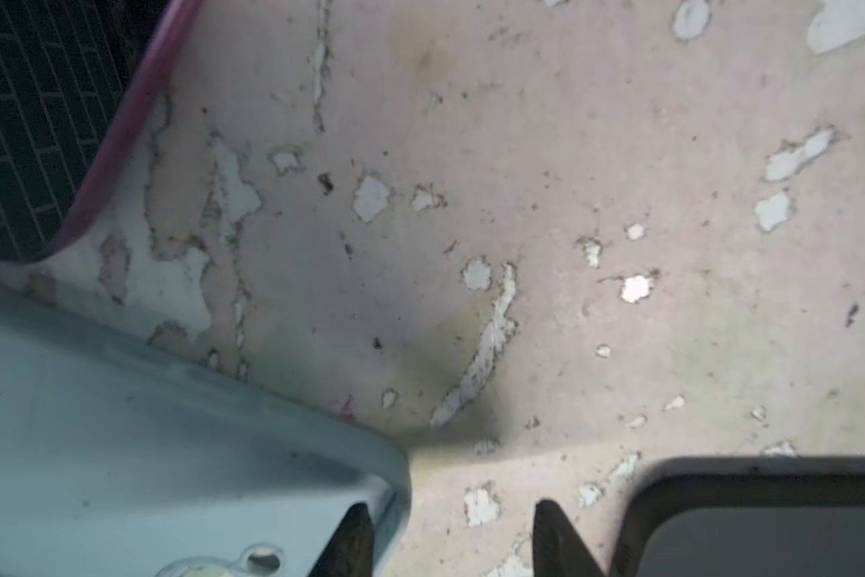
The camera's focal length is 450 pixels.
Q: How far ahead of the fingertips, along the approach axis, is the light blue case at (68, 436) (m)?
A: 0.009
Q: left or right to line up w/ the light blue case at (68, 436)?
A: left
